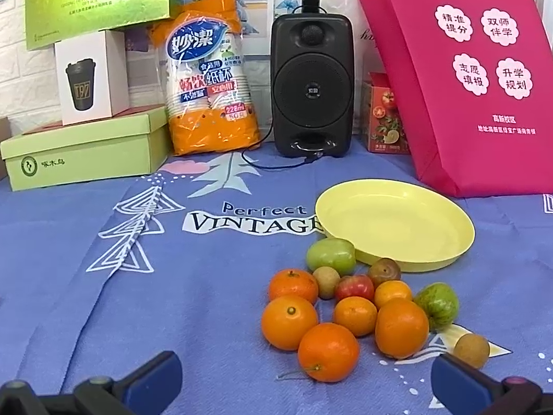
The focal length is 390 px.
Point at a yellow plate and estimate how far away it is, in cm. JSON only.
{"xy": [395, 223], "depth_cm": 46.9}
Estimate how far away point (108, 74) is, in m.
0.54
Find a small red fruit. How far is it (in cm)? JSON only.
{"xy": [355, 287], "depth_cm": 33.6}
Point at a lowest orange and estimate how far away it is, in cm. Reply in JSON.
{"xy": [328, 352], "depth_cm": 26.1}
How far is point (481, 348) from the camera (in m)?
0.27
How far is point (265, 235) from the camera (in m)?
0.44
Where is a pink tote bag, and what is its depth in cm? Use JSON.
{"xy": [473, 74], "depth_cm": 53.8}
